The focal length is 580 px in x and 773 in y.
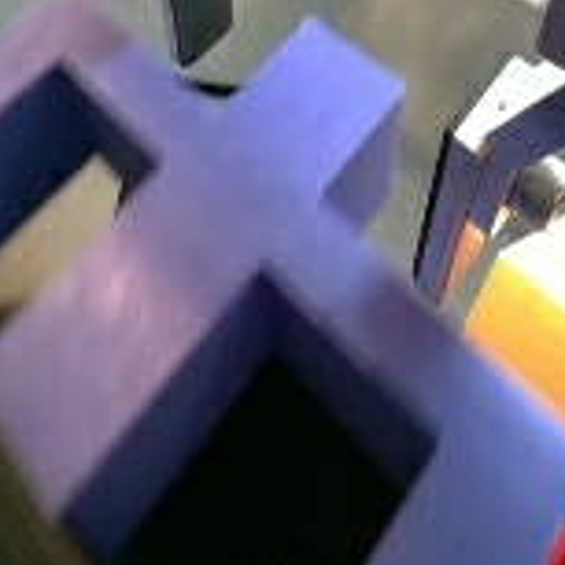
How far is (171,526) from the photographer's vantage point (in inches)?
5.47

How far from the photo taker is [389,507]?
13.8cm

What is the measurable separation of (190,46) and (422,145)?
420mm

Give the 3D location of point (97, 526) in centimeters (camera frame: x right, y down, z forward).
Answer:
(-3.5, 3.5, 11.1)

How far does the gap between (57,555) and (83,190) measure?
18.1 centimetres

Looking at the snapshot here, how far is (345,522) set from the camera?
0.483 ft

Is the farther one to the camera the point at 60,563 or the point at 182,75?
the point at 182,75

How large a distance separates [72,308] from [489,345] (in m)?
0.189

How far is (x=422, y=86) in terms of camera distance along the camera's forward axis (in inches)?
21.66

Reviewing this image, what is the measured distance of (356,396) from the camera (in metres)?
0.116

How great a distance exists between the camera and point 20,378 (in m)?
0.108

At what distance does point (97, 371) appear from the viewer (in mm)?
107

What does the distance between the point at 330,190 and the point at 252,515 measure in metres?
0.069

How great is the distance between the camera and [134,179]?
0.150 meters

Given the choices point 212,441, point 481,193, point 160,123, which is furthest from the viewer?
point 212,441

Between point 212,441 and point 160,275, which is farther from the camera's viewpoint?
point 212,441

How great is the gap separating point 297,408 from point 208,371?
0.036m

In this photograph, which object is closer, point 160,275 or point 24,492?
point 24,492

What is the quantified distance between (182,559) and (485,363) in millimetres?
76

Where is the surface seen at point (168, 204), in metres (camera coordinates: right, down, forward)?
(-0.024, -0.013, 0.123)

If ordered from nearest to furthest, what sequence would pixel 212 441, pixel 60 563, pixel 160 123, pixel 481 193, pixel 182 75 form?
pixel 60 563 < pixel 481 193 < pixel 160 123 < pixel 212 441 < pixel 182 75

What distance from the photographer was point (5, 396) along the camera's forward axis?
0.106m

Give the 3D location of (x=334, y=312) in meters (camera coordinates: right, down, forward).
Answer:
(0.010, 0.004, 0.111)
